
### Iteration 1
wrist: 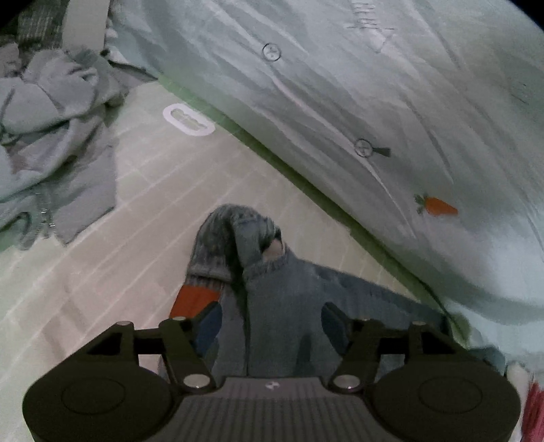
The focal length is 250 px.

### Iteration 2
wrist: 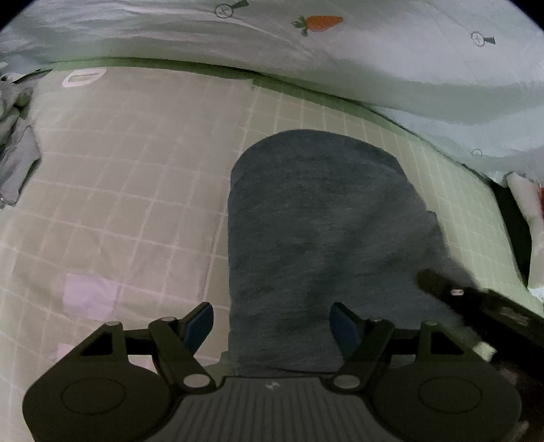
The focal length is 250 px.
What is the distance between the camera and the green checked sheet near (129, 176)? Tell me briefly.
Estimated at 23.6 cm.
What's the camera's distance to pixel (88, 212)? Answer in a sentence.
The depth is 20.8 cm.
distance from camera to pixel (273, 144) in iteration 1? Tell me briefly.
About 36.8 cm.
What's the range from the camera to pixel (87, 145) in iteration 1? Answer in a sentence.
I'd estimate 23.9 cm.
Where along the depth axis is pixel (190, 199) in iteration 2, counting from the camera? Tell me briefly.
Around 24.3 cm.
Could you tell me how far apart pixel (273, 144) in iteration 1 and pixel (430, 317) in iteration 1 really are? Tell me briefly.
Best guess: 41.2 cm.
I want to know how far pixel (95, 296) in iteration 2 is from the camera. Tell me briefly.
Around 18.1 cm.
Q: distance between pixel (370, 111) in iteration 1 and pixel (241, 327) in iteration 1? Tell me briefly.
About 30.0 cm, straight-line.
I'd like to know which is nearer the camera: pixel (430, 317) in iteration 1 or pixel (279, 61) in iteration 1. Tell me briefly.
Pixel (279, 61) in iteration 1, it seems.
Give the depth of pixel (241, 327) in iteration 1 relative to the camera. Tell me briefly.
21.2 cm.
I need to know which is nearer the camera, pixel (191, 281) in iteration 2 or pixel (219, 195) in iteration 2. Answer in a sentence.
Pixel (191, 281) in iteration 2 is nearer the lens.
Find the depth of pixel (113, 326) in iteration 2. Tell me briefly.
Roughly 8.3 cm.
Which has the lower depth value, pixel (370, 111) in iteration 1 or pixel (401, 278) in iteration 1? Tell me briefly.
Pixel (370, 111) in iteration 1, it seems.
